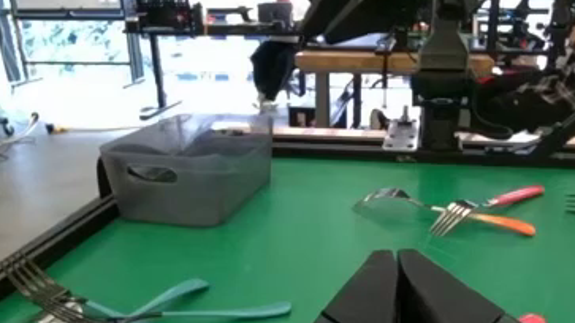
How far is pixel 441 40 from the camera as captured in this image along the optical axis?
676 mm

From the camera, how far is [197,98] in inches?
179.03

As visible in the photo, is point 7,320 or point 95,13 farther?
point 95,13

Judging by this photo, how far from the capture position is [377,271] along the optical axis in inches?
3.58

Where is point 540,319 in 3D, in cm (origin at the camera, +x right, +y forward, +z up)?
(18.8, 35.6, -11.7)

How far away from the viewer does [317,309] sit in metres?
0.403

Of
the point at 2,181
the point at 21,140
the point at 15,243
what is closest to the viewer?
the point at 15,243

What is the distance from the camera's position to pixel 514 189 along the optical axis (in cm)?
61.9

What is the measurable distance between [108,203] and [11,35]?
182.99 inches

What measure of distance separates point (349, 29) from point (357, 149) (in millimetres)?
373

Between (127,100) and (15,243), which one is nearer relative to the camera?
(15,243)

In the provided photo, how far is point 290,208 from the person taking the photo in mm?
603

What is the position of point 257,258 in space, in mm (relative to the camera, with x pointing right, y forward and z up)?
(-27, 489, -92)

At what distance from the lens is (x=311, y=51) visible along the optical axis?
2.197 meters

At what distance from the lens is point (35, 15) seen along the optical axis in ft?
14.725

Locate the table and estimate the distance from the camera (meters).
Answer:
[564, 274], 0.423 meters

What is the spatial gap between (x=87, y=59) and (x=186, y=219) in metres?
4.471

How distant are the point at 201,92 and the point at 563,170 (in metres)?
4.056
